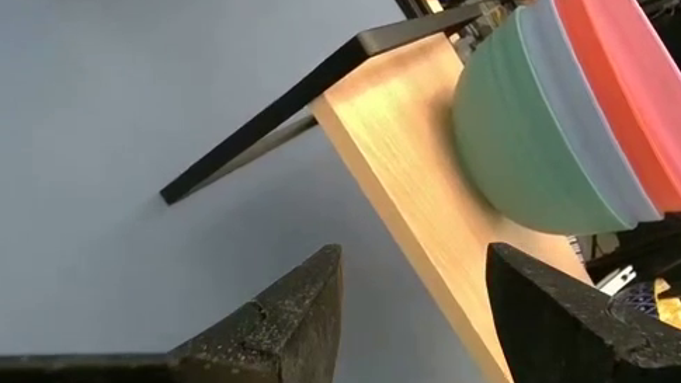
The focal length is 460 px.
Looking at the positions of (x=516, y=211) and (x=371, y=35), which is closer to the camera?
(x=371, y=35)

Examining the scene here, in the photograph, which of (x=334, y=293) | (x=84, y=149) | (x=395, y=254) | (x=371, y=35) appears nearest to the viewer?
(x=334, y=293)

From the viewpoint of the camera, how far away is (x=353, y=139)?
0.740ft

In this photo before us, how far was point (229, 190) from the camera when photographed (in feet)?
1.180

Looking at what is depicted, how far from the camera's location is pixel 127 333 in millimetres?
267

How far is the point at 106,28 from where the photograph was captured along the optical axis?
331 millimetres

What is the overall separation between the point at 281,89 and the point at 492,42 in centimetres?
23.7

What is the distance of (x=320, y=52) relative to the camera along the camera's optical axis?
51.3 cm

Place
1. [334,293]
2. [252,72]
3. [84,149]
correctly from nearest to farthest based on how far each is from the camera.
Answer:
[334,293] < [84,149] < [252,72]

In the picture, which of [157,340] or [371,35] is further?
[157,340]

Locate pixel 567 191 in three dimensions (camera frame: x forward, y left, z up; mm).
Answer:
(230, -120, 0)

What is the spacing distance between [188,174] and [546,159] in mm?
209

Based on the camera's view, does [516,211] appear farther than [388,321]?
No

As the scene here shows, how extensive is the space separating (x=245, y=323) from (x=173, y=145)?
0.964 feet

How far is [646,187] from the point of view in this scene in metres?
0.211

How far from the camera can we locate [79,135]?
0.957ft

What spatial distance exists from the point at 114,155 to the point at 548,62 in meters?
0.267

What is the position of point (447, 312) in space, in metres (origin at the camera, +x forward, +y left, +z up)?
(0.241, -0.057, -0.065)

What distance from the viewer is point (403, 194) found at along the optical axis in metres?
0.238

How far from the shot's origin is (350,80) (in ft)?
0.798

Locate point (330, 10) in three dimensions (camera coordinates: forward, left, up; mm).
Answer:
(561, 11, 224)

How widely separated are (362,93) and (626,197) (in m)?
0.146

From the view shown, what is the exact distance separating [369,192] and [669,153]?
0.141 m
